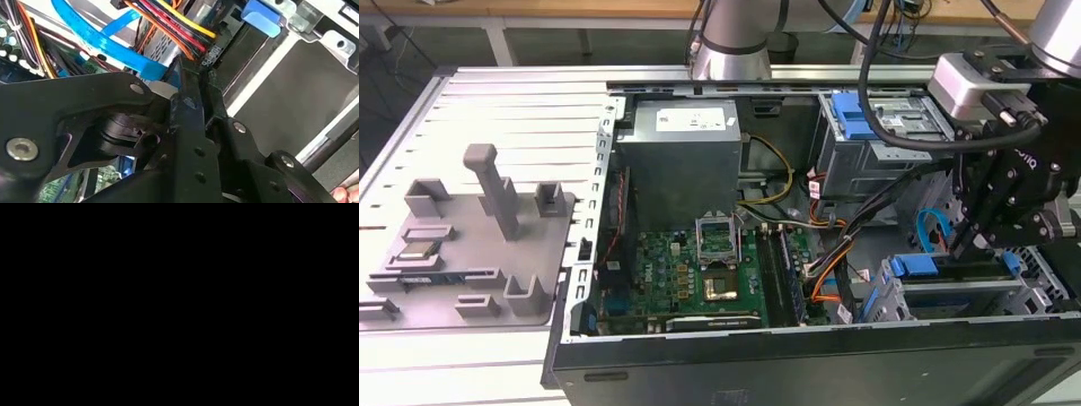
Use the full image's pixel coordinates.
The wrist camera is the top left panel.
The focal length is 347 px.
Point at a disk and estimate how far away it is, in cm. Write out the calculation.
Pixel: (262, 16)
Opposite edges: (245, 5), (281, 27)
Size in the image = sqrt((281 - 245)^2 + (27 - 5)^2) = 42 px
Real size: about 1.7 cm
Depth = focal length * real size / size in the image = 347 * 1.7 / 42 = 14.0 cm
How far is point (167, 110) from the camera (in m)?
0.128
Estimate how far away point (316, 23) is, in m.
0.146
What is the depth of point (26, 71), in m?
0.302
